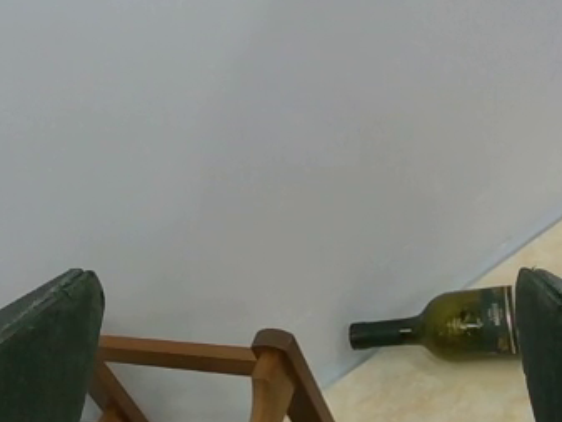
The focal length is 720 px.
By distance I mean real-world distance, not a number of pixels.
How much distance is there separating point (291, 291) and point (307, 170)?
132 millimetres

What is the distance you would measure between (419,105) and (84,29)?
0.338 m

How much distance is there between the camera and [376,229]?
2.493 ft

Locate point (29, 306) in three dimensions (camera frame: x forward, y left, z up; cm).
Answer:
(12.2, 4.2, -1.6)

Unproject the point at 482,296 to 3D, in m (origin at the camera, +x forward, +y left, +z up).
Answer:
(0.735, -0.207, -0.087)

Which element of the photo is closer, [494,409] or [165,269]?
[165,269]

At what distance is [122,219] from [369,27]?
27.9cm

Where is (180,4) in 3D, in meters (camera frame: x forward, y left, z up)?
(0.564, 0.078, 0.162)

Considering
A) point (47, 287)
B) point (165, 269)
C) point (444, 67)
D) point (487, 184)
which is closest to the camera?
point (47, 287)

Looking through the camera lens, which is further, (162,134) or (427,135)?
(427,135)

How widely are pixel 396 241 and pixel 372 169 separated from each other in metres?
0.100

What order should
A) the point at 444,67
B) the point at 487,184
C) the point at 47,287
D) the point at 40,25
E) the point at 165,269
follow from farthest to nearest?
the point at 487,184
the point at 444,67
the point at 165,269
the point at 40,25
the point at 47,287

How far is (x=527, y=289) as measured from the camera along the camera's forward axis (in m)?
0.141

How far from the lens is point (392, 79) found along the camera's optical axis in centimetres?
68.8

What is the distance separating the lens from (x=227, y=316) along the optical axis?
2.353 ft

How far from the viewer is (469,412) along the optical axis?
721mm

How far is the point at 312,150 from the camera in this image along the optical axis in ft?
2.229

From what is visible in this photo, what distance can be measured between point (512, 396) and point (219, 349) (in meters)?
0.340

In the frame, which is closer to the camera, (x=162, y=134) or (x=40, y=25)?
(x=40, y=25)

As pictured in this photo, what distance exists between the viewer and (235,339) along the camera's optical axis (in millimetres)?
734

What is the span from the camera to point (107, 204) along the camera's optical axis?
0.606 meters

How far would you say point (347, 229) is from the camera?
741 millimetres

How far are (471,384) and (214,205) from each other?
32.9 centimetres
